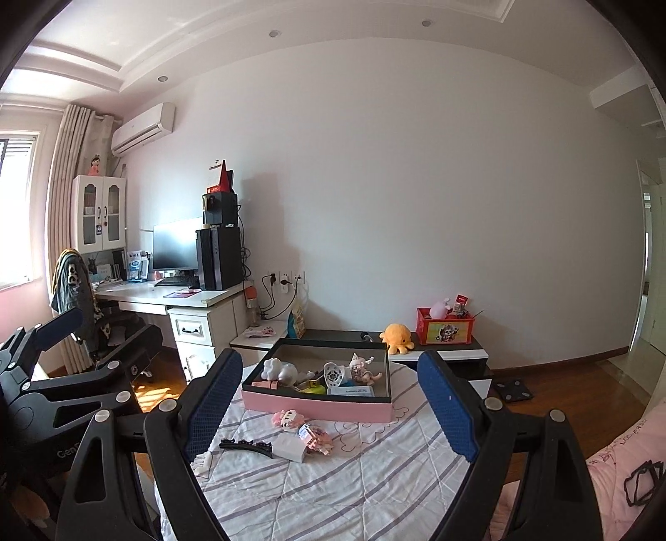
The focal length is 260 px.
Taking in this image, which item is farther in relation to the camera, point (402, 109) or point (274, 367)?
point (402, 109)

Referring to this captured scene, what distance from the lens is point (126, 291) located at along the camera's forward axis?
4.887 ft

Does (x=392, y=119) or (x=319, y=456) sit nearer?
(x=319, y=456)

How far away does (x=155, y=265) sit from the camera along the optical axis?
1.66 metres

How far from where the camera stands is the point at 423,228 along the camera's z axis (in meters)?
1.48

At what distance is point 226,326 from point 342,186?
1.10 m

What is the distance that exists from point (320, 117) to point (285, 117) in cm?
24.8

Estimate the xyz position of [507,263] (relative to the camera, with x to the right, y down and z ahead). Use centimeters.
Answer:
(119.9, -14.6, 141.2)

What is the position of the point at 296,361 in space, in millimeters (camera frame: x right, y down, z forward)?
(-80, 197, 639)

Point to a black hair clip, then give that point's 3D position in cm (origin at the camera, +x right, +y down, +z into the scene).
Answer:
(246, 446), at (-13.1, 25.9, 33.8)

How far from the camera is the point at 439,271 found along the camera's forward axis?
4.941 feet

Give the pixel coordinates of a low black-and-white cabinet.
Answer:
(450,354)

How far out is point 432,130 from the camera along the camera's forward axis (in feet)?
4.42

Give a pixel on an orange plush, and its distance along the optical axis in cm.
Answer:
(398, 337), 132.1 cm

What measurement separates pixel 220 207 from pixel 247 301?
0.62 metres

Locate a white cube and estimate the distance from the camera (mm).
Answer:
[291,448], 329 mm

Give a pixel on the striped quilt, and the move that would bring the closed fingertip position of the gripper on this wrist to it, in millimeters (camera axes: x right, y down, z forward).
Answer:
(333, 491), offset (6, 241, 134)

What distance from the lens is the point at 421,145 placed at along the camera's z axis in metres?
1.38

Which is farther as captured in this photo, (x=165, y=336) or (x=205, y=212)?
(x=165, y=336)

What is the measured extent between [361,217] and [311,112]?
32.18 inches

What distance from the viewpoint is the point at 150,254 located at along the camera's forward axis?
1.85 metres

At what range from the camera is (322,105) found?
142.8 centimetres

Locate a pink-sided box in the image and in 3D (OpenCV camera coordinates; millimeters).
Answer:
[316, 406], at (-20, 214, 420)
